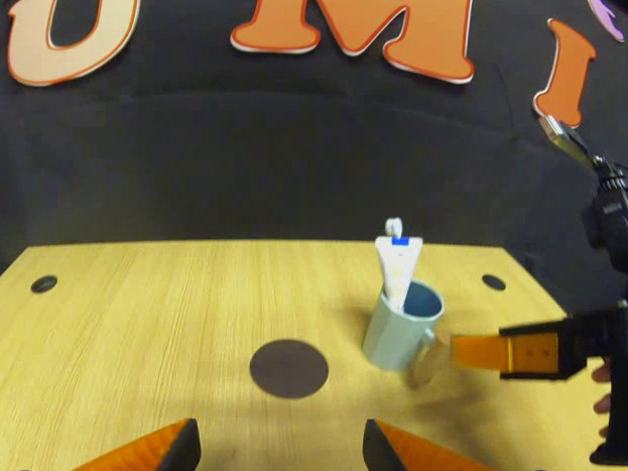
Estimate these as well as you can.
Please report the distance between the lens and point [140, 284]. Use centimetres. Roughly is fine. Number only.
43
What is the Euclidean distance between point [245, 315] and point [177, 90]? Use centimetres. Roughly is fine. Number only.
39
Between point [238, 364] and point [245, 315], which is at greater depth?
point [245, 315]
Camera-to-point [215, 257] range? Use centimetres. Roughly is fine. Number only.
53
Report the depth value at point [419, 79]. Use centimetres. Roughly is fine. Number only.
44
In the actual world, point [215, 257] is how far from point [306, 291]? Use centimetres. Roughly is fine. Number only.
18
